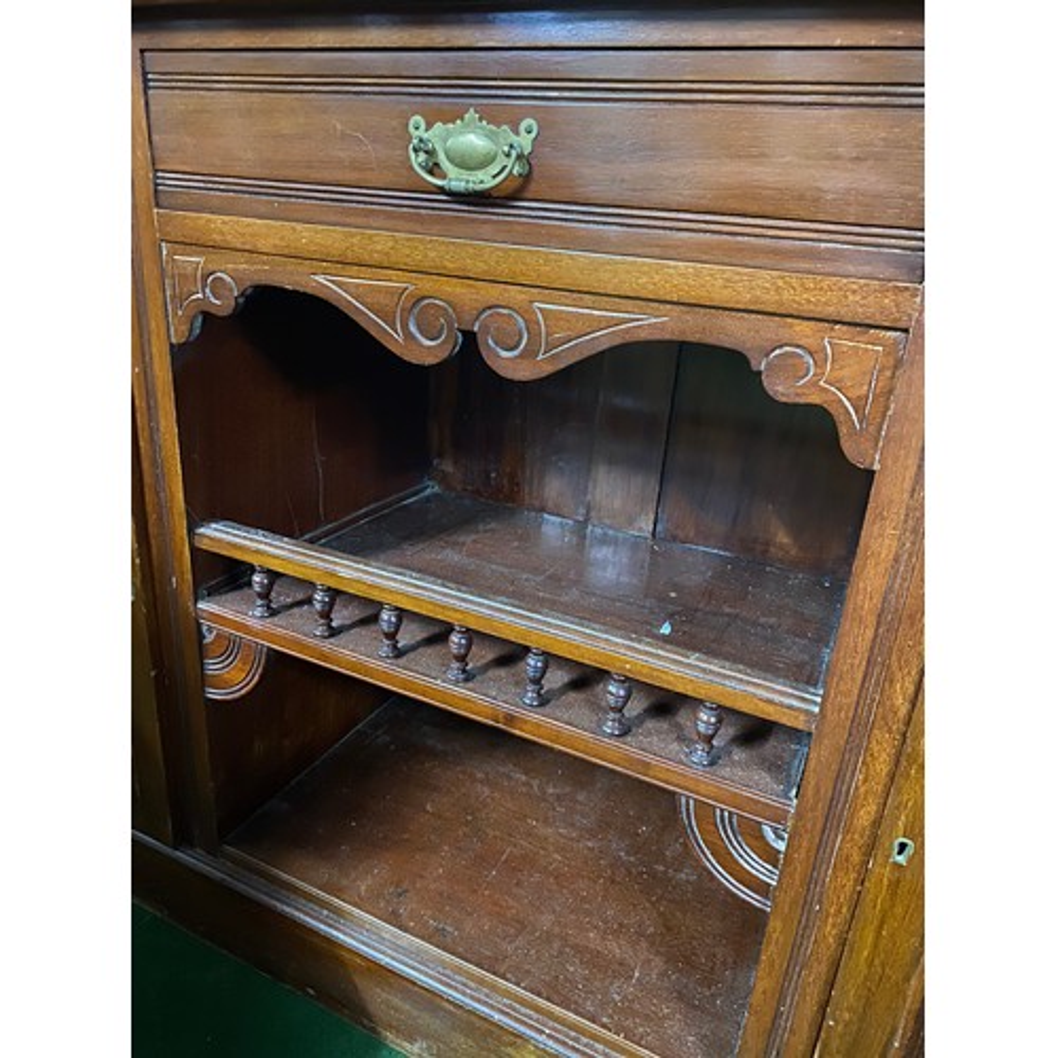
For the drawer front versus the cabinet shelf at pixel (x=576, y=595), closer to the camera is the drawer front.
Taking its longest dimension, the drawer front measures about 19.2 inches.
End to end, the cabinet shelf at pixel (x=576, y=595) spans about 22.6 inches.
The physical length of the lower shelf at pixel (x=561, y=714) comes to roughly 19.0 inches.
